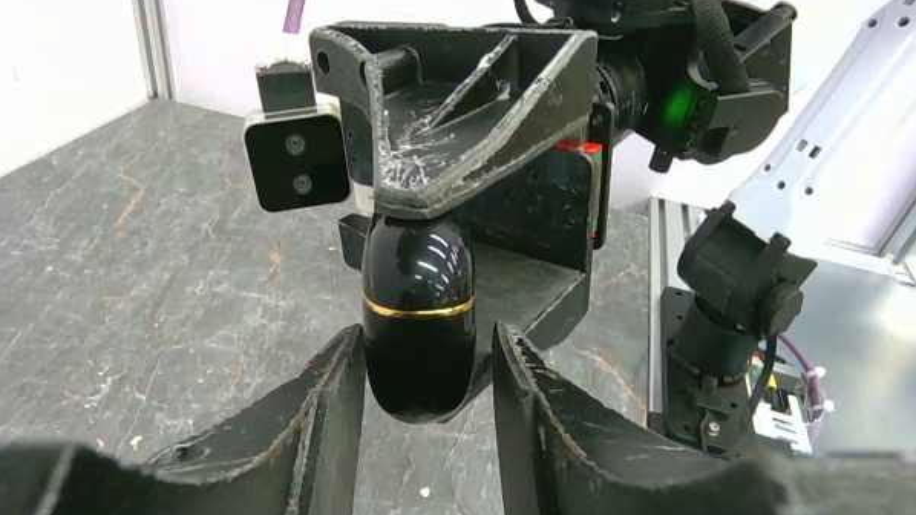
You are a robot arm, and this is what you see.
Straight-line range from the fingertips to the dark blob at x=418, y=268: 4.0 centimetres.
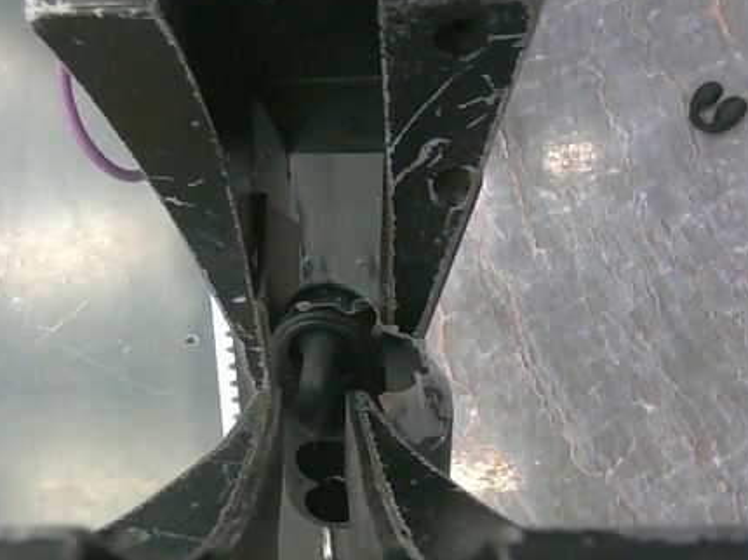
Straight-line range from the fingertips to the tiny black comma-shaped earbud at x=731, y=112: 30.8 centimetres.
